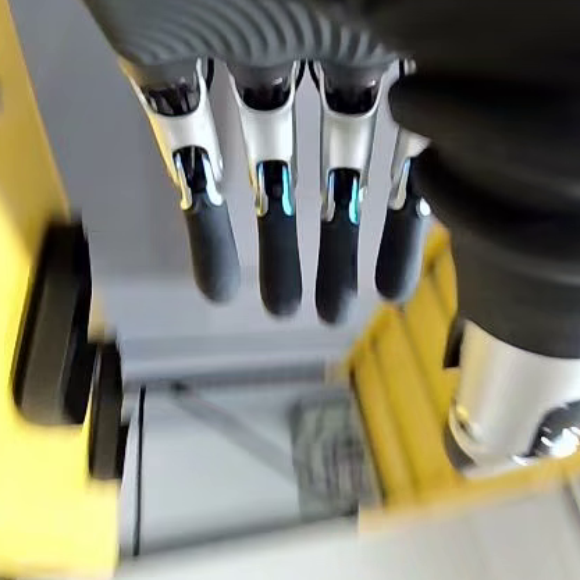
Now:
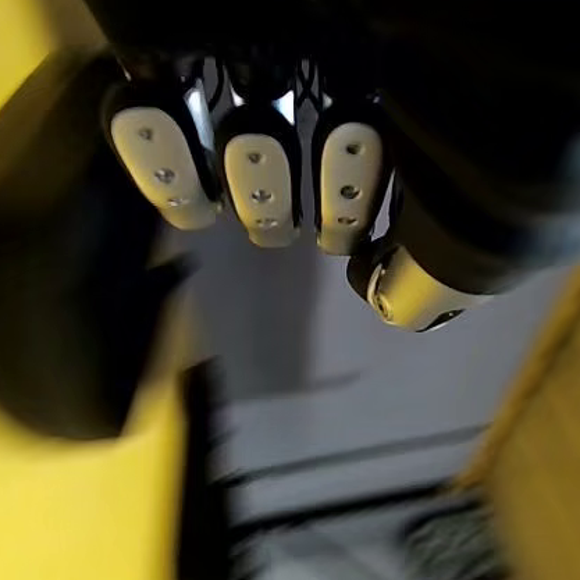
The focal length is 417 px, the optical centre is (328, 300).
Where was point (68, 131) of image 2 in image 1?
out of view
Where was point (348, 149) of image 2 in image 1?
moved
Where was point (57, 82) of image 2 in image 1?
out of view
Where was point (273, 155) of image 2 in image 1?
moved
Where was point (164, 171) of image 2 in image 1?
moved
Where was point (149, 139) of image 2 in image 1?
moved
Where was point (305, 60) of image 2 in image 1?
on the gripper
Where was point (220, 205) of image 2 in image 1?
on the gripper
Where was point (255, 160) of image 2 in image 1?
moved
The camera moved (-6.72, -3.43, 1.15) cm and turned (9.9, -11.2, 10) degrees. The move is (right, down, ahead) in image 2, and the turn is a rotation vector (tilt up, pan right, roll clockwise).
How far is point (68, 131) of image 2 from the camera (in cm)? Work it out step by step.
Match in image 1: out of view, so can't triangulate
Depth by eye ≈ 15.5 cm
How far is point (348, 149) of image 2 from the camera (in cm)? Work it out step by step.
Match in image 1: it moved, so can't triangulate
Depth by eye ≈ 7.8 cm
